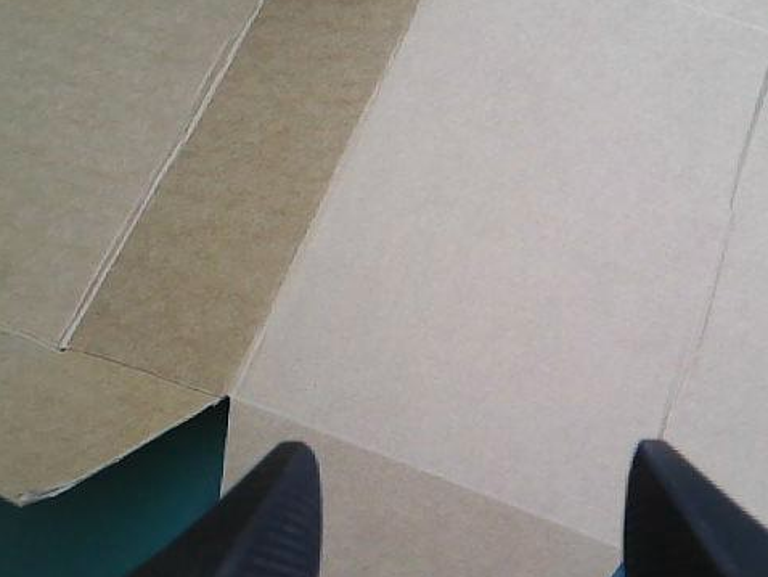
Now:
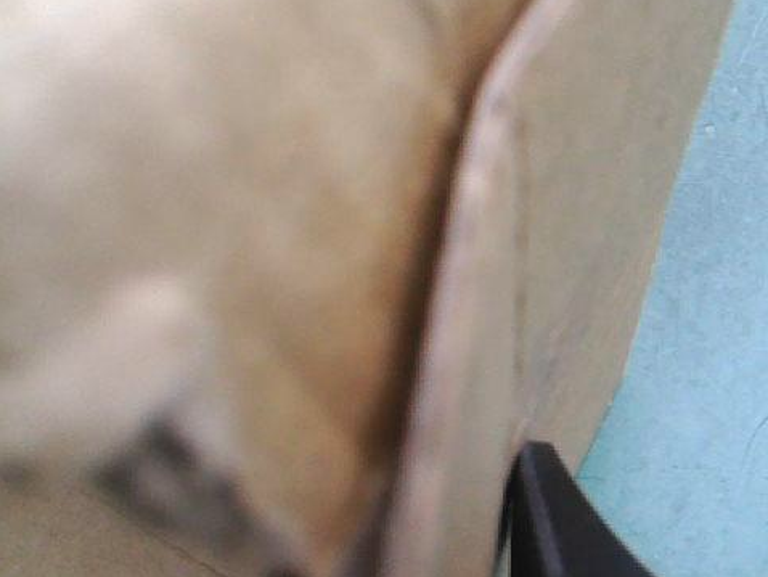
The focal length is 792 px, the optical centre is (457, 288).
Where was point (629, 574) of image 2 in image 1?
on the gripper
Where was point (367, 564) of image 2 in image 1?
on the gripper
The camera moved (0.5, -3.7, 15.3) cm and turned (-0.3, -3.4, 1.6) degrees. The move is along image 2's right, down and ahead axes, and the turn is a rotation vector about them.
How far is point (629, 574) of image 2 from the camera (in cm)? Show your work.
In image 1: it moves with the camera, so can't triangulate
Depth by eye ≈ 8.2 cm
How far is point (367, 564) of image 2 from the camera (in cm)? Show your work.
In image 1: it moves with the camera, so can't triangulate
Depth by eye ≈ 8.4 cm
